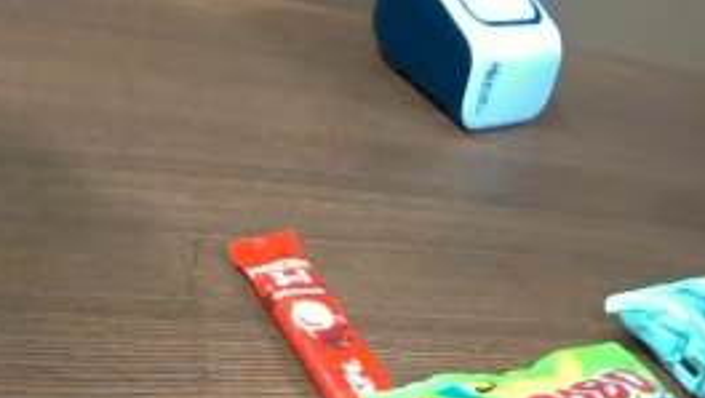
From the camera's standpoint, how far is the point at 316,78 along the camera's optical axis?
1.786 ft

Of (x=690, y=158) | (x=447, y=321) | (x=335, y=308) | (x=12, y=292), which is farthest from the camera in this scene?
(x=690, y=158)

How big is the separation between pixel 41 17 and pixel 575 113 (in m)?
0.37

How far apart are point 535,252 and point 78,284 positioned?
0.24 meters

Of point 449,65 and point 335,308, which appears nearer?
point 335,308

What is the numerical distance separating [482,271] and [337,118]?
13.6 cm

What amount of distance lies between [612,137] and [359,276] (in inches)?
11.33

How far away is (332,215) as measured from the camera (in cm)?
43.1

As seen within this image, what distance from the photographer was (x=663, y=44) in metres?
0.74

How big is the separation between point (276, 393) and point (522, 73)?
11.52 inches

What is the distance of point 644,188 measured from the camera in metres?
0.56

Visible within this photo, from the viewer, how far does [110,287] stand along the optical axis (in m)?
0.34

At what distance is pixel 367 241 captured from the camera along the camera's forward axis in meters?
0.42

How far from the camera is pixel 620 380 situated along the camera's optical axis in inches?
13.93

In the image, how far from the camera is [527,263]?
17.71 inches

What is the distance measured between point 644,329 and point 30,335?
10.56 inches

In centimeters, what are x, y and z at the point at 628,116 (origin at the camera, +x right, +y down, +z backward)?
(20.5, -6.2, -65.0)

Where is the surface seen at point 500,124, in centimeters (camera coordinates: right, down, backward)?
(9.5, -4.8, -56.3)

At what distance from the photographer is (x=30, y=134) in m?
0.41

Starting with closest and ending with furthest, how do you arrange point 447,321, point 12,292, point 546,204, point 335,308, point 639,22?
1. point 12,292
2. point 335,308
3. point 447,321
4. point 546,204
5. point 639,22

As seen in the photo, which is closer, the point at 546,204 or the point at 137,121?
the point at 137,121

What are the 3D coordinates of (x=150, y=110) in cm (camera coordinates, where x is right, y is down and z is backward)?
(-10.7, -4.7, -45.7)

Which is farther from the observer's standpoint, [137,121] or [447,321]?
[137,121]
